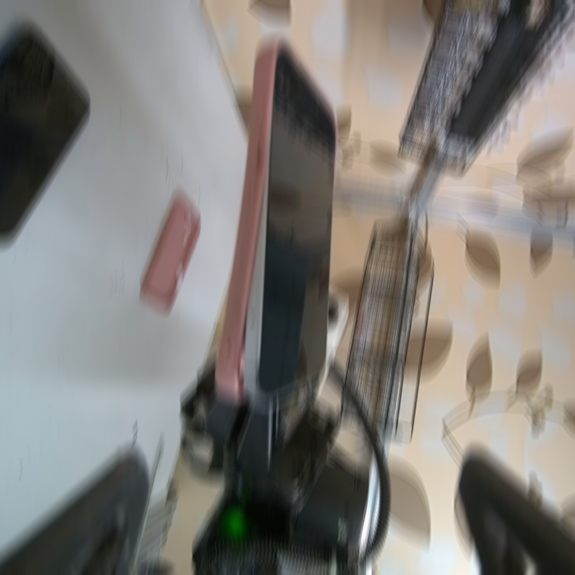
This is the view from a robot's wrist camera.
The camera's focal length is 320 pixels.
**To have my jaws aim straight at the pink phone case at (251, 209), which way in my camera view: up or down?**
up

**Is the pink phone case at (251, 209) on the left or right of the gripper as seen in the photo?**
left

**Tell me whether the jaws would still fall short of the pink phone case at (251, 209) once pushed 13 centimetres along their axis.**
No.

